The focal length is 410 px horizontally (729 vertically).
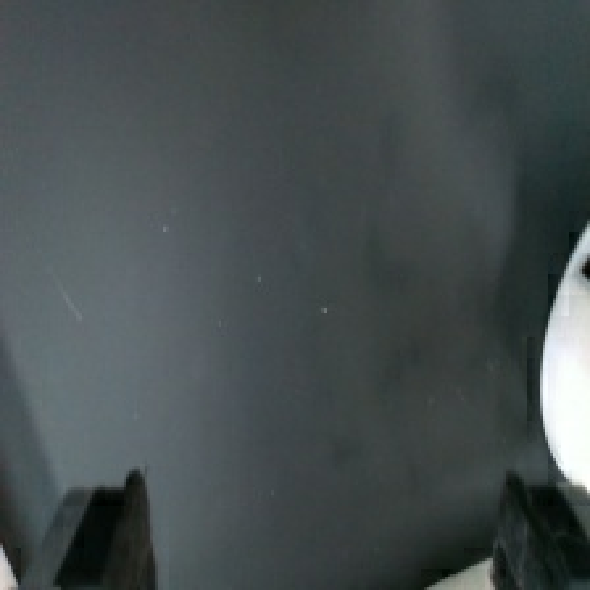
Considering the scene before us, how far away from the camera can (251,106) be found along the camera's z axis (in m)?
0.15

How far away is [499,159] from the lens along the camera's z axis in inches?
6.52

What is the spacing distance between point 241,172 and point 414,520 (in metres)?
0.13

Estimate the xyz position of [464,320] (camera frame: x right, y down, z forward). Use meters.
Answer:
(0.072, 0.007, 0.182)

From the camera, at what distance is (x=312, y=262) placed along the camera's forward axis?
170 mm

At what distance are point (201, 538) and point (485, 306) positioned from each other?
14.4 cm

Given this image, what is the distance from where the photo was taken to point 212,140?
0.15m

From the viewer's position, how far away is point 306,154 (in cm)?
15.9

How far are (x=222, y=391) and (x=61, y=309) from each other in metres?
0.07

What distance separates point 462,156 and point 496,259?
0.104ft

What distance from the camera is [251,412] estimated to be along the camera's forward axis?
0.18 m

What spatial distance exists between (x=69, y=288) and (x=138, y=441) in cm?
4.7

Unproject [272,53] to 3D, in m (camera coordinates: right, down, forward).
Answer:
(-0.010, -0.048, 0.149)

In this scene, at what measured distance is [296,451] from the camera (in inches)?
7.56

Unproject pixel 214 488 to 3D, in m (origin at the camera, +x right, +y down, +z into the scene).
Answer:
(-0.039, 0.052, 0.193)

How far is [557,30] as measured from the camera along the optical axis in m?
0.15

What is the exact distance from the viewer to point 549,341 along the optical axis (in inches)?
7.26

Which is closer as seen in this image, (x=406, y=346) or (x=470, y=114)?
(x=470, y=114)

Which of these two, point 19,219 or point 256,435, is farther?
point 256,435

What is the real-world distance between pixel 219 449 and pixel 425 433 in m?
0.10
